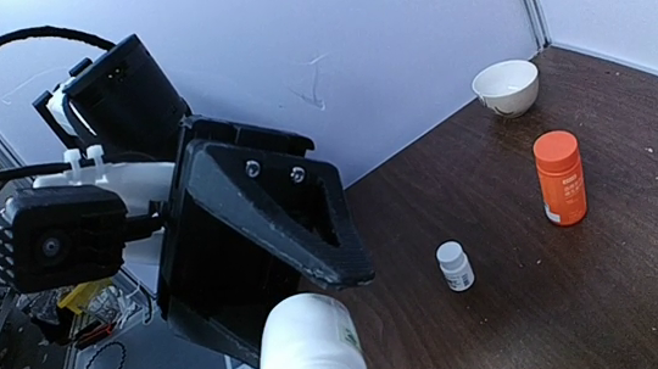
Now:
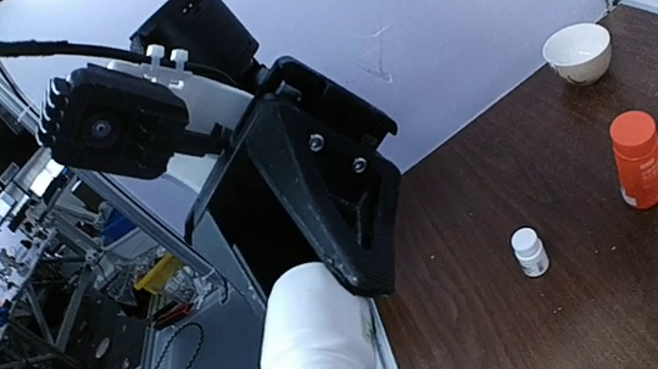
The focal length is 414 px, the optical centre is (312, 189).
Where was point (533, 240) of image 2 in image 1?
[458, 253]
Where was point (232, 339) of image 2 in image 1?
[154, 357]
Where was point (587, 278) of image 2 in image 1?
[513, 290]
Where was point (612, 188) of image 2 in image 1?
[536, 208]
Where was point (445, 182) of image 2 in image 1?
[372, 206]
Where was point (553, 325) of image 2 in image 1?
[480, 335]
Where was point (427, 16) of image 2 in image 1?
[363, 47]
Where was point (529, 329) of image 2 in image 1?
[456, 340]
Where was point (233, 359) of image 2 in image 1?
out of view
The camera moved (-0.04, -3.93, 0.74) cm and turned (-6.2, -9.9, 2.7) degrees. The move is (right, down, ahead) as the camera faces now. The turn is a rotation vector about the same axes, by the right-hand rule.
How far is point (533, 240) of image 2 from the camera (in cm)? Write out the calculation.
Match in image 1: (458, 253)
Lens distortion: too large to triangulate
Depth ≈ 39.5 cm
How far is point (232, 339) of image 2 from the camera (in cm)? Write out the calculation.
Match in image 1: (154, 357)
Lens distortion: too large to triangulate
Depth ≈ 70.3 cm
